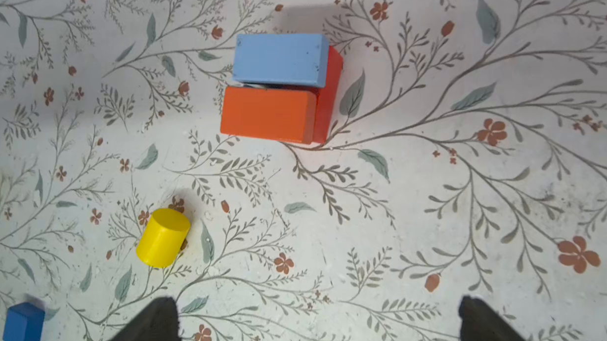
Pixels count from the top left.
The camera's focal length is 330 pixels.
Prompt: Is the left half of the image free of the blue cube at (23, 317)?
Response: no

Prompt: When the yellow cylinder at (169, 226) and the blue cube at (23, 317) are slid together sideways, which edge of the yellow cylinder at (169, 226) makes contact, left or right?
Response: left

